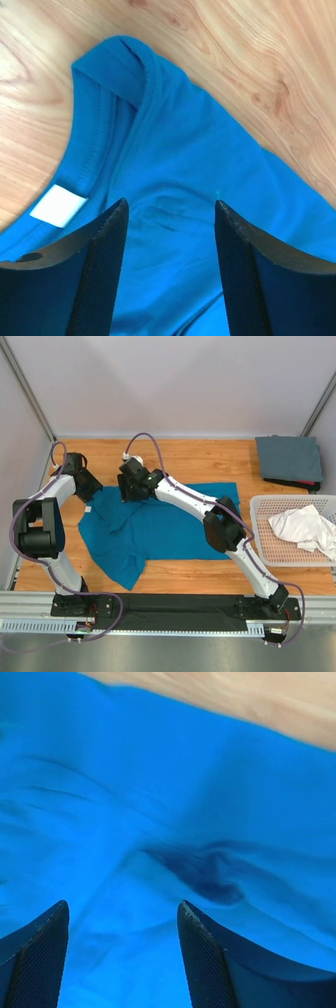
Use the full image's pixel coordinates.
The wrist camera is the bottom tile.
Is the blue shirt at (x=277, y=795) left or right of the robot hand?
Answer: I'm going with right.
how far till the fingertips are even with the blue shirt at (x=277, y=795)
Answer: Looks like 2.3 in.
